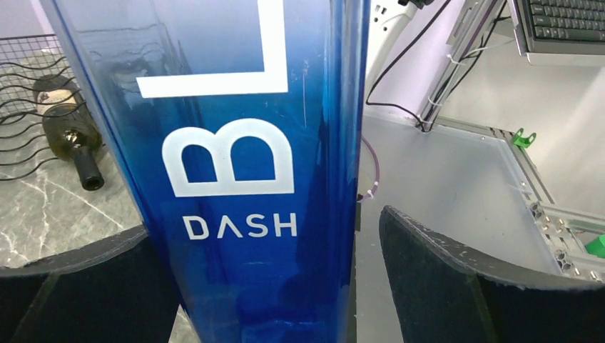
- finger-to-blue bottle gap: 88 mm
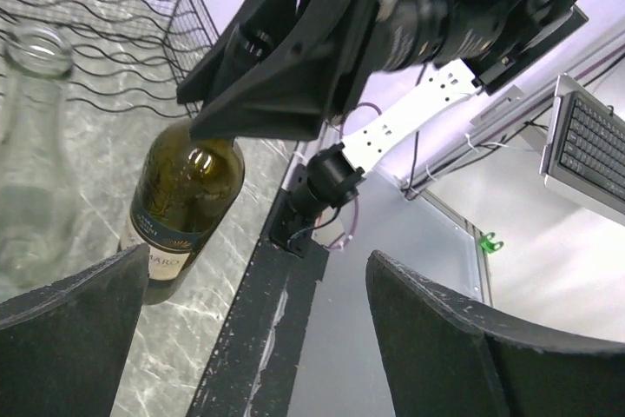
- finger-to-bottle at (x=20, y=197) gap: 206 mm
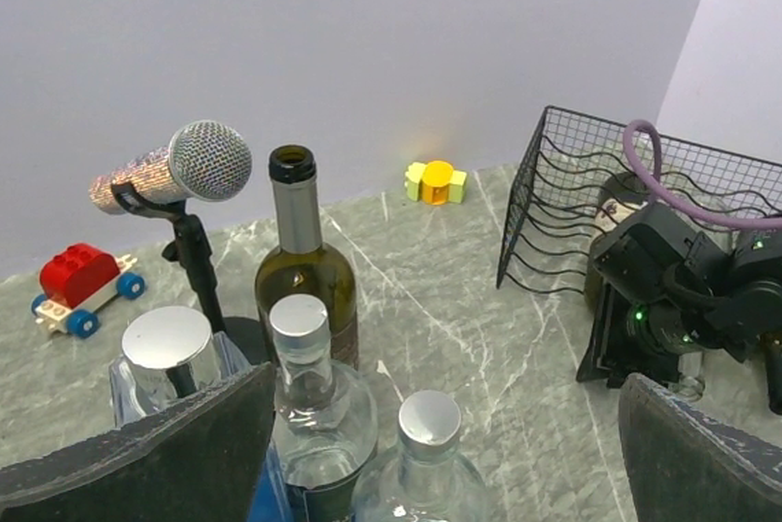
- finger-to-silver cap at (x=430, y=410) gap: 165 mm
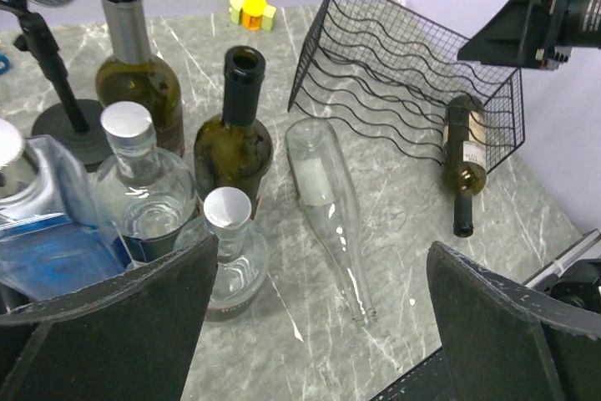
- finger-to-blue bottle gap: 165 mm
